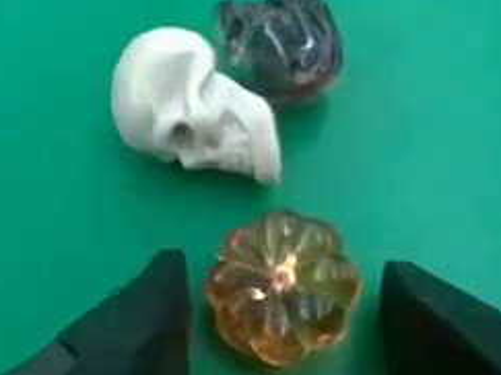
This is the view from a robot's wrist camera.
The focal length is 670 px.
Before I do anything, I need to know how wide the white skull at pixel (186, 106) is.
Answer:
0.028 m
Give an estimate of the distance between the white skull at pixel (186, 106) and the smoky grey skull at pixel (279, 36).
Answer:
0.021 m
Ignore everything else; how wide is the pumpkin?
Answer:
0.024 m
